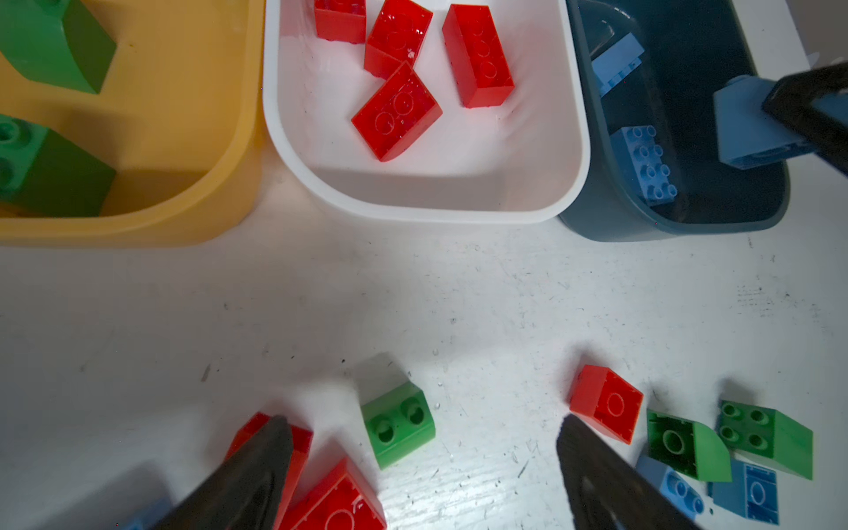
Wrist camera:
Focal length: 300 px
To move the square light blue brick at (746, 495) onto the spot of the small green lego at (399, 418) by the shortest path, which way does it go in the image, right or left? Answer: Left
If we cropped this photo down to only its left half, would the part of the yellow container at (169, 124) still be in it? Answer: Yes
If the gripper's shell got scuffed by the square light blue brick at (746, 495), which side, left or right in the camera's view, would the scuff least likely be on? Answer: Left
